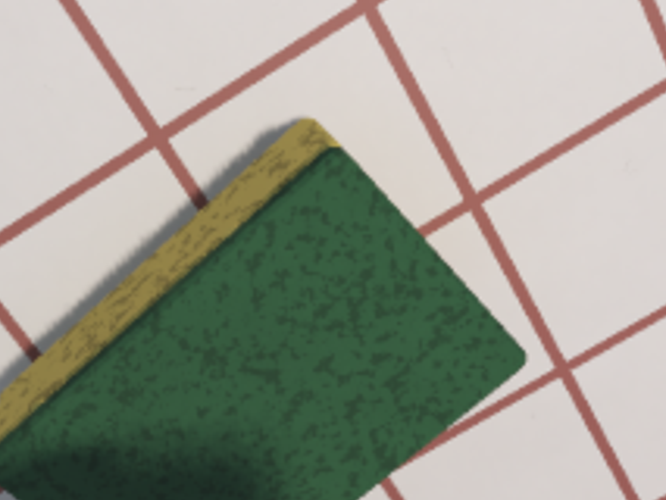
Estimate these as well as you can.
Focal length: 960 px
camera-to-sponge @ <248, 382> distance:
20 centimetres
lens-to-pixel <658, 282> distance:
25 centimetres
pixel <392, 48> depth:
22 centimetres
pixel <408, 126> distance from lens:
23 centimetres
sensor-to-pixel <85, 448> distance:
20 centimetres
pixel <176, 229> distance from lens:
22 centimetres
